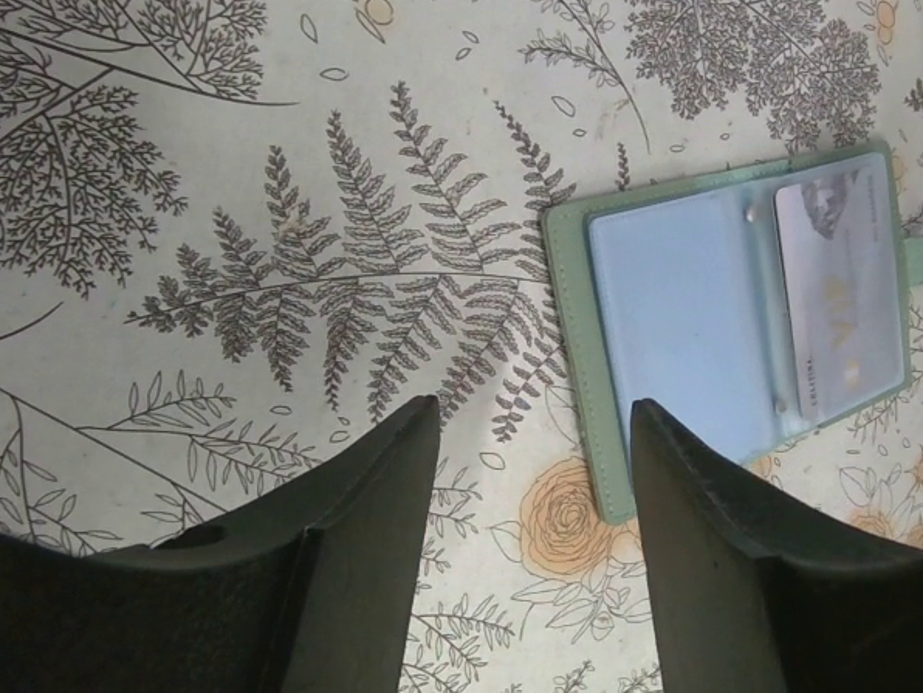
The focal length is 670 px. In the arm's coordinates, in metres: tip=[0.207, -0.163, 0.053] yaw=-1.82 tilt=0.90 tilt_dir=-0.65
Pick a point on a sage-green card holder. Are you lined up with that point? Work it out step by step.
Sage-green card holder: at (736, 273)
Where the gripper would land if it went straight down: (460, 381)
Gap right in the image ≈ 0.096 m
Gap up in the image ≈ 0.033 m
Image right, in the arm's axes = (cos(yaw), sin(yaw)) = (cos(-1.82), sin(-1.82)) = (-0.247, -0.969)
Image up, in the arm's axes = (-sin(yaw), cos(yaw)) = (0.969, -0.247)
Move = gap right × image right + gap up × image up = 0.096 × (-0.247, -0.969) + 0.033 × (0.969, -0.247) = (0.008, -0.101) m
Goal = tip + move = (0.207, -0.163) + (0.008, -0.101) = (0.215, -0.264) m
Length of the move = √(0.008² + (-0.101)²) = 0.101 m
Lined up (within 0.02 m)? 0.101 ≥ 0.02, so no
